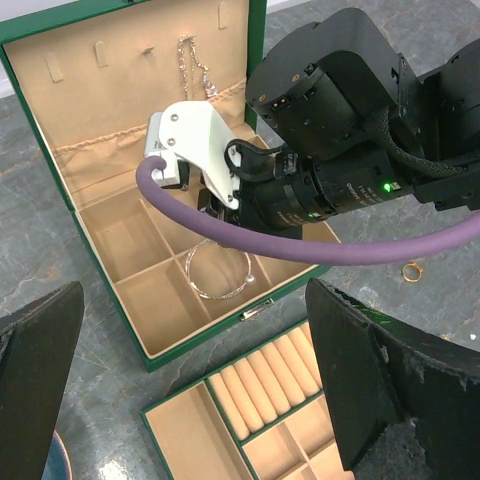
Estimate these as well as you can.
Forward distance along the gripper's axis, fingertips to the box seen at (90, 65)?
237 mm
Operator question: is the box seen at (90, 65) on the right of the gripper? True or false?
False
